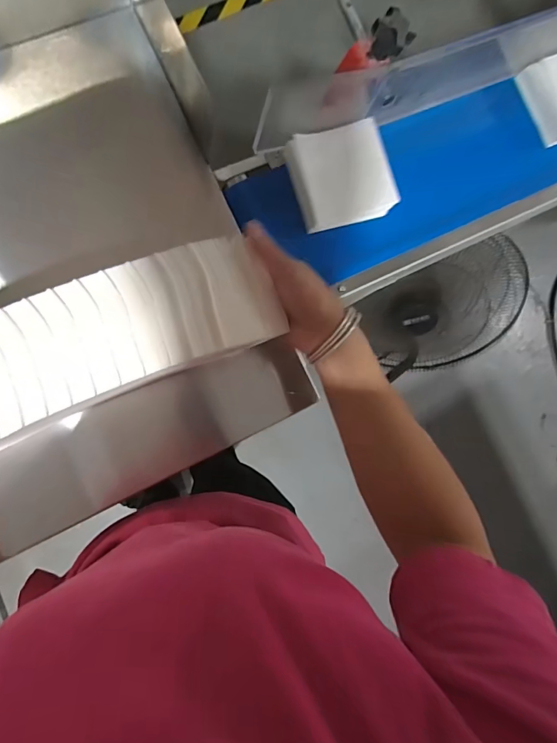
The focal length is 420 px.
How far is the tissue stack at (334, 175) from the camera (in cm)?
48.6
